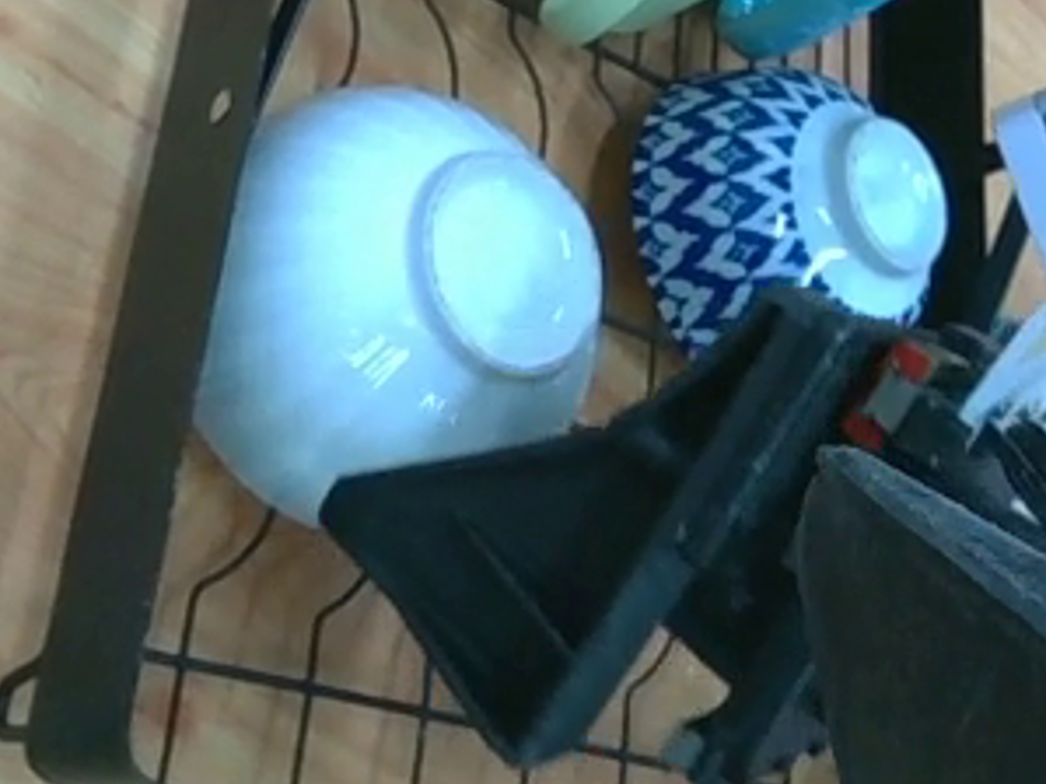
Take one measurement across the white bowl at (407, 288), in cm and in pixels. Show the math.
Actual size ≈ 9.1 cm
Edges: (220, 277), (593, 357)
Size in the image = √((593 − 220)² + (357 − 277)²) = 381 px
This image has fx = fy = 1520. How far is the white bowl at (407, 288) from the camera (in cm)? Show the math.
Distance = focal length × actual size / size in the image = 1520 × 9.1 / 381 = 36.3 cm
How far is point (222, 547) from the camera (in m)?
0.40
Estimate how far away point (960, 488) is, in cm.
26.8
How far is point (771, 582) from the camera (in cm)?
27.7
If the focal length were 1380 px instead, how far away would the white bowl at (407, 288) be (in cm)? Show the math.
Distance = focal length × actual size / size in the image = 1380 × 9.1 / 381 = 33.0 cm
